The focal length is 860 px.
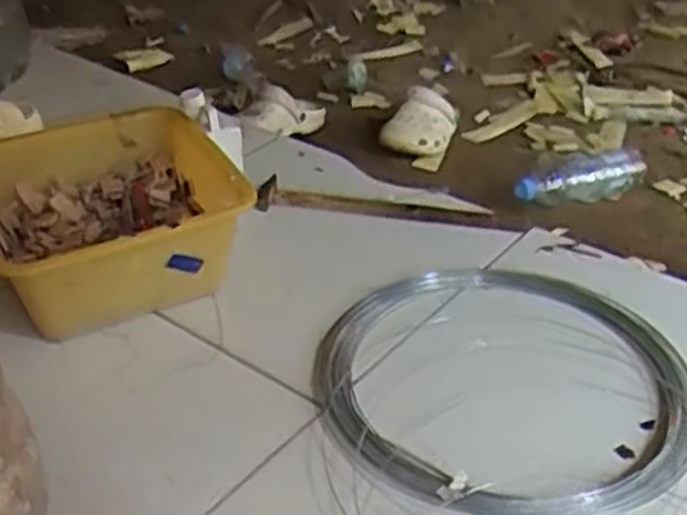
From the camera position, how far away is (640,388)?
0.786 meters

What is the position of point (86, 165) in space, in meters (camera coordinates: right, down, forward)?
(-0.306, -0.109, 1.019)

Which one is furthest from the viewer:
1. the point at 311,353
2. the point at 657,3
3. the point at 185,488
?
the point at 657,3

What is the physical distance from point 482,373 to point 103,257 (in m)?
0.364

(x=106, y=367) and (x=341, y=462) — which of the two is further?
(x=106, y=367)

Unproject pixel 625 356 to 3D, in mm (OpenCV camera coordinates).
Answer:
(264, 94, 814)

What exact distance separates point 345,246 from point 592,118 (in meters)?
0.767

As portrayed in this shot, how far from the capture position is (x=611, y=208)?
1306 mm

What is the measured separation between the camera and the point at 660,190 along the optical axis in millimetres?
1382

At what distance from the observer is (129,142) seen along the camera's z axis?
1.000 meters

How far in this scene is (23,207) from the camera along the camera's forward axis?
0.910 m

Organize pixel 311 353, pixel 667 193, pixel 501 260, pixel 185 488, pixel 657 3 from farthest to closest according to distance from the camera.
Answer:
pixel 657 3 > pixel 667 193 > pixel 501 260 > pixel 311 353 > pixel 185 488

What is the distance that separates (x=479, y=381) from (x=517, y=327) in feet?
0.273

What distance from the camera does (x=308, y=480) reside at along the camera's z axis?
27.46 inches

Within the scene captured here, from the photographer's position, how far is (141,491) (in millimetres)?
675

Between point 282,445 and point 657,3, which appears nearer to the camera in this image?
point 282,445

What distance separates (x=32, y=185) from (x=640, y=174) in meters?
0.886

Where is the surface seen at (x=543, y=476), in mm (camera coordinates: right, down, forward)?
(168, 184, 721)

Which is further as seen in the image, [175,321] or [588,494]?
[175,321]

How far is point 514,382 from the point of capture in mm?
780

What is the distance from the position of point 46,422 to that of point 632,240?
808 mm

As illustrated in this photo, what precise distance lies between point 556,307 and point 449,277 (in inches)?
4.68

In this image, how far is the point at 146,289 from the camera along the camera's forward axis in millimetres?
847
